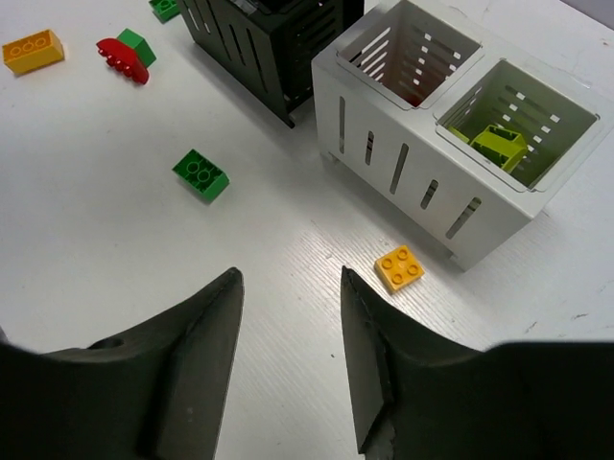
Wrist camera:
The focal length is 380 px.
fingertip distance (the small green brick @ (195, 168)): 28.0 cm
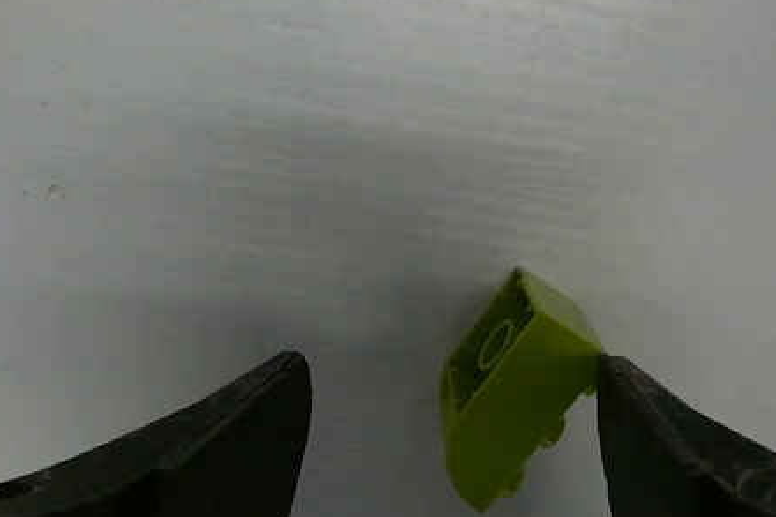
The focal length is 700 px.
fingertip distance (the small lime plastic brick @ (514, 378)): 1.4 cm
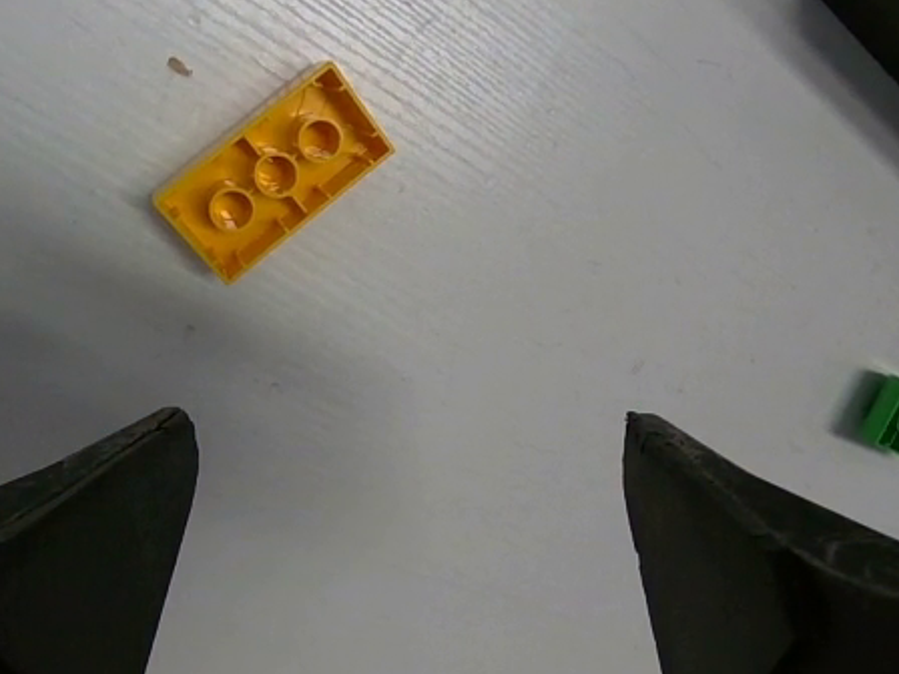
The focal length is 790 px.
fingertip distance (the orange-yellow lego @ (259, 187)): 10.7 cm
